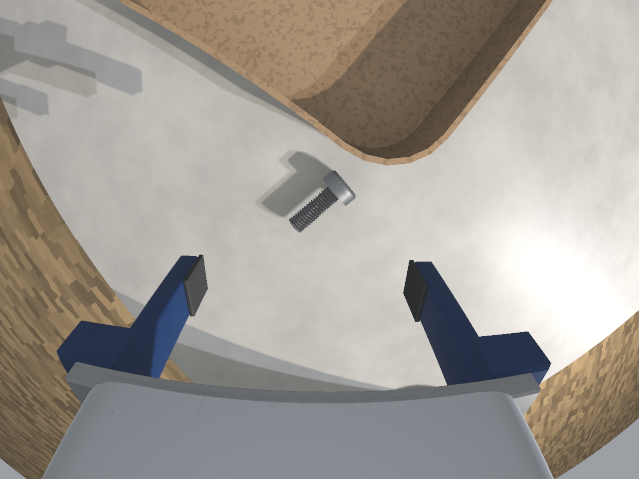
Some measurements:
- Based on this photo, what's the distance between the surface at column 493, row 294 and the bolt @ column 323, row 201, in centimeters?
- 18.2 centimeters.
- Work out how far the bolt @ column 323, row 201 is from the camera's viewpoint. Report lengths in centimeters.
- 20.2 centimeters.
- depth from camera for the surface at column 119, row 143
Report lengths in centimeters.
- 19.0 centimeters.
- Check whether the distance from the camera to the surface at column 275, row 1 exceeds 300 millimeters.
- No.
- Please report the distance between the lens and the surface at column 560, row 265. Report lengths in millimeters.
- 260 millimeters.
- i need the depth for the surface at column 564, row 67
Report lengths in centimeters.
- 18.6 centimeters.
